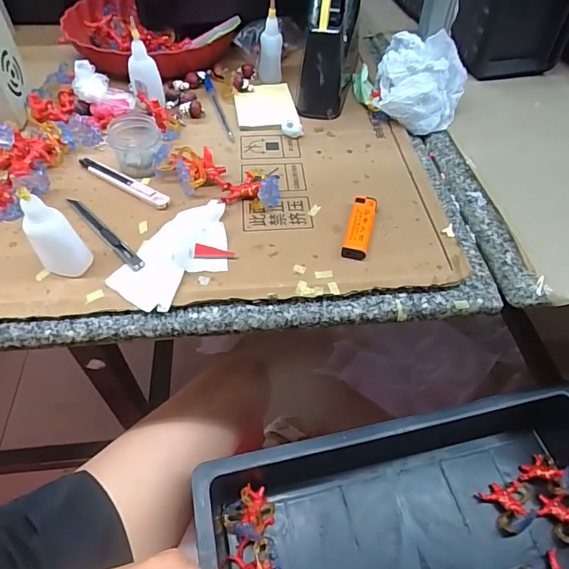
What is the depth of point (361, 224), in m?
0.410
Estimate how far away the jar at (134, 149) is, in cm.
47.2
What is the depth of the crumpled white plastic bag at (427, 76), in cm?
53.2
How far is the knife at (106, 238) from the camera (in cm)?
41.2
